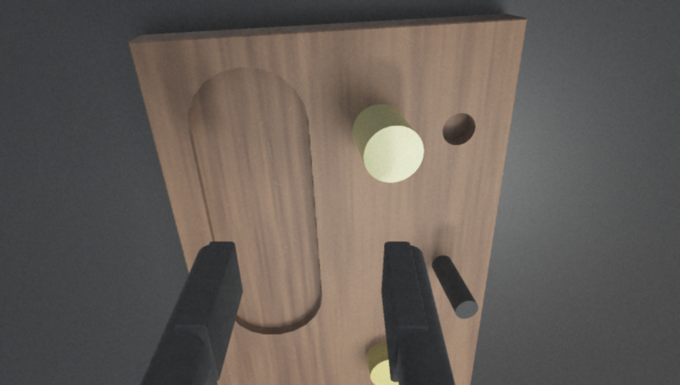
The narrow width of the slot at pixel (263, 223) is 0.05 meters.
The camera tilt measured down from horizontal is 61°.
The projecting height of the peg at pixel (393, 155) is 0.03 meters.
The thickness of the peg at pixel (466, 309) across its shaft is 0.01 meters.
